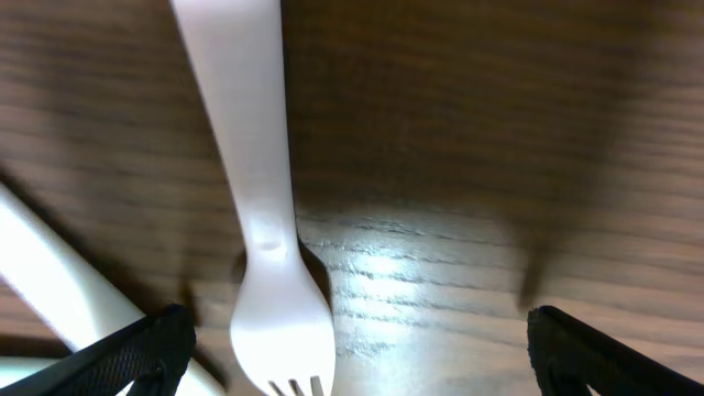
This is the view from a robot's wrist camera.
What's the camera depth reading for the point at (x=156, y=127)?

Roughly 7.4 cm from the viewpoint.

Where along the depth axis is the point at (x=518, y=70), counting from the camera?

Looks like 7.2 cm.

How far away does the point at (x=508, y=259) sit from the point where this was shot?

I'd estimate 9.3 cm.

